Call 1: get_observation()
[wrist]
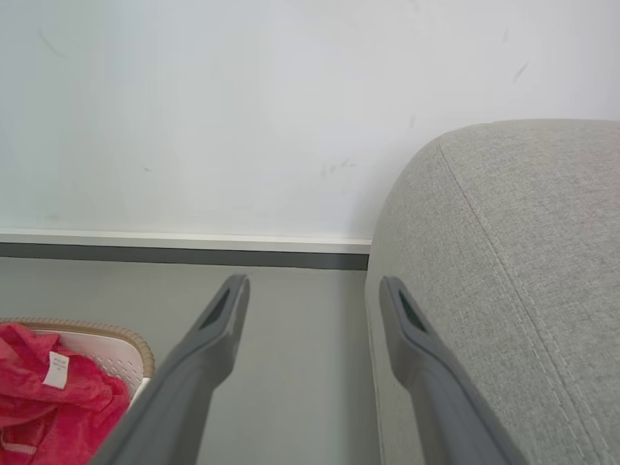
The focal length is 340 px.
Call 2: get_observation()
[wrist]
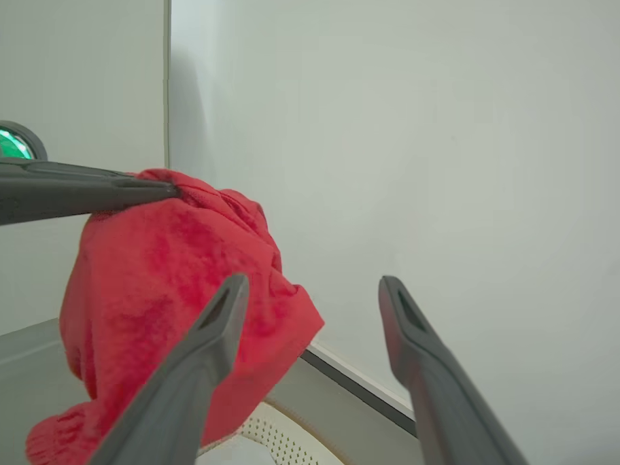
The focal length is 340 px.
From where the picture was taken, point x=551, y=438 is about 51.2 centimeters away.
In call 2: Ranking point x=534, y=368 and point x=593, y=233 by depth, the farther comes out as point x=534, y=368.
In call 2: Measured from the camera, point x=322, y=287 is 81.4 centimeters away.
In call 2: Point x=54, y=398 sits 69.7 centimeters from the camera.
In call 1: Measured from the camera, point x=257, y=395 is 43.5 centimeters away.
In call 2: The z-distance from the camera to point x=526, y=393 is 53.2 centimeters.
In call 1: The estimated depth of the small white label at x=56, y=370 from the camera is 32.5 centimeters.
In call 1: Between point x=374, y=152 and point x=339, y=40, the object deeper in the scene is point x=374, y=152.
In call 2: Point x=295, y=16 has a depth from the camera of 73.7 centimeters.
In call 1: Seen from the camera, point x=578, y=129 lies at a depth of 26.9 centimeters.
